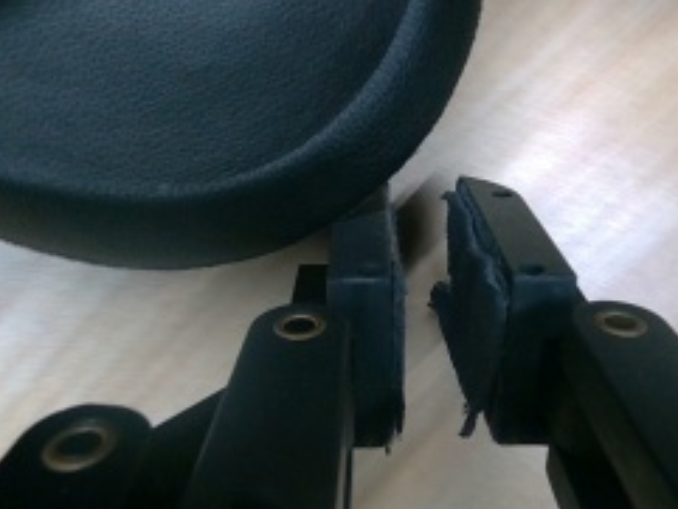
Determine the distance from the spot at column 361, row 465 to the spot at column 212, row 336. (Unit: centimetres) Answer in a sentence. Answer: Between the spot at column 361, row 465 and the spot at column 212, row 336, the distance is 3.6 centimetres.
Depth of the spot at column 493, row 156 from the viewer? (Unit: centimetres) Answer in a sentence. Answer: Along the camera's viewing axis, the spot at column 493, row 156 is 11.1 centimetres out.
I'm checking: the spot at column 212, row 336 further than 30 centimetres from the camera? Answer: Nope.
